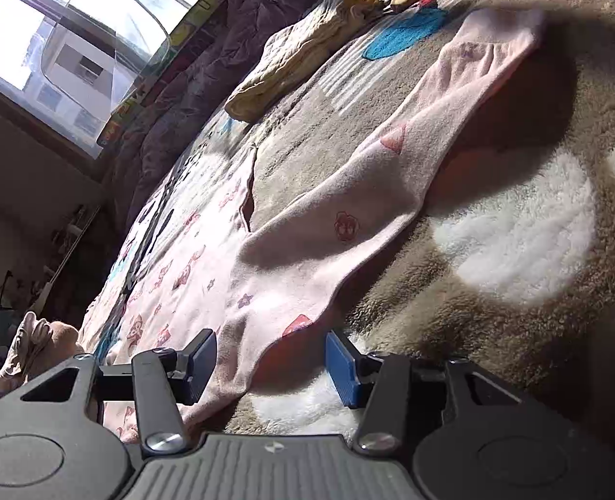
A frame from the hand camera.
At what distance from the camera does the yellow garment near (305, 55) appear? 43.9 cm.
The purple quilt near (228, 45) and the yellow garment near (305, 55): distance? 114.5 cm.
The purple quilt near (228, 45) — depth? 134.8 cm.
